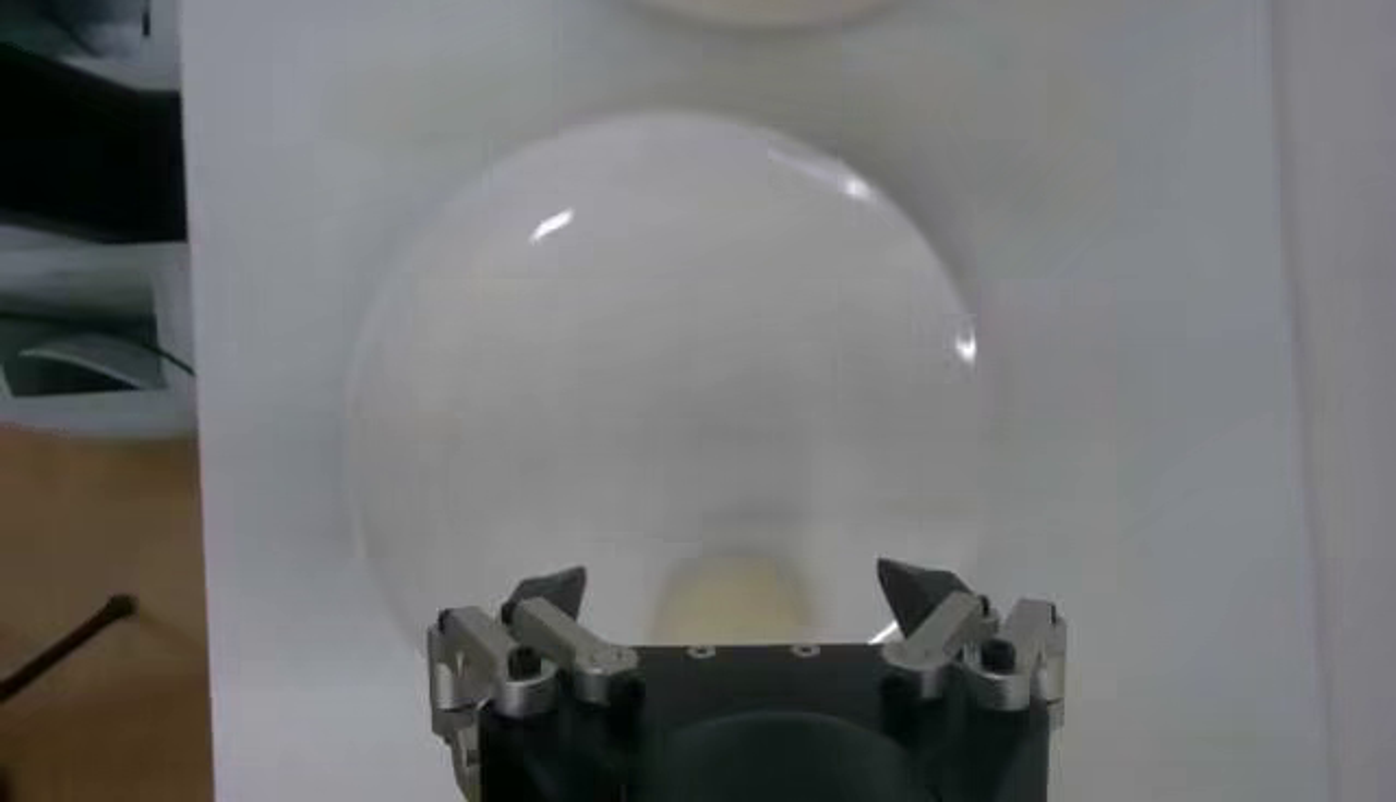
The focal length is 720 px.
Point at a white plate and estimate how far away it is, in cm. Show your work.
Pixel: (662, 393)
Endpoints: (354, 378), (973, 378)
Apparent size = 973 − 354 = 619 px
Actual size ≈ 30.4 cm
Distance from the camera = focal length × actual size / apparent size = 720 × 30.4 / 619 = 35.4 cm
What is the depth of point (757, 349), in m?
0.367
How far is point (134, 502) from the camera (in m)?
1.017
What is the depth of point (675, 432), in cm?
36.3
